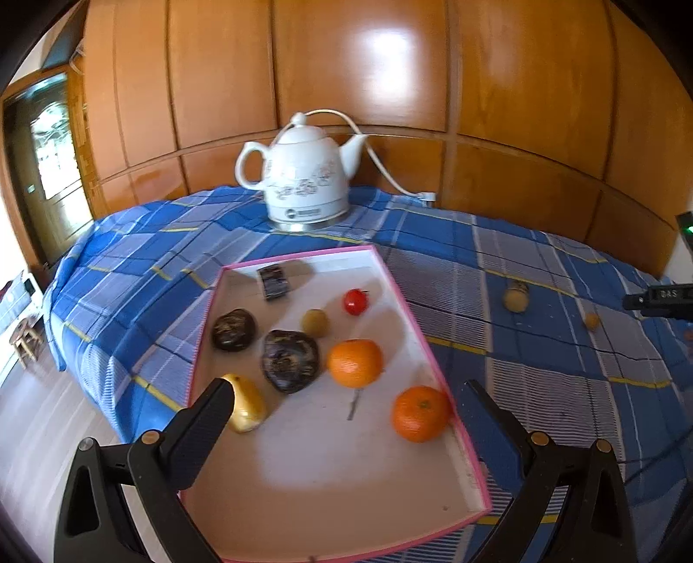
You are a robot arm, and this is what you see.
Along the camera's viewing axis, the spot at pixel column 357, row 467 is 155 mm out.
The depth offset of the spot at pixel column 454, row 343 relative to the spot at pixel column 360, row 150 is -155 mm.
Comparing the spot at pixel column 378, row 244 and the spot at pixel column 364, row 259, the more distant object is the spot at pixel column 378, row 244.
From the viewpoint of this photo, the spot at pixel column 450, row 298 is 292 mm away.
